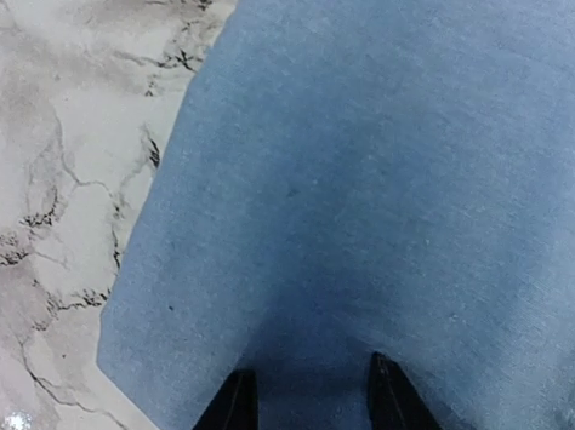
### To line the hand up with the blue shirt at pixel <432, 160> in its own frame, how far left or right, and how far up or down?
2.8 centimeters to the right, 5.1 centimeters up

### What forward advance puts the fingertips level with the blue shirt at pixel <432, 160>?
2.3 centimeters

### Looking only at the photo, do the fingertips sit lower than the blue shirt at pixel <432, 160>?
yes

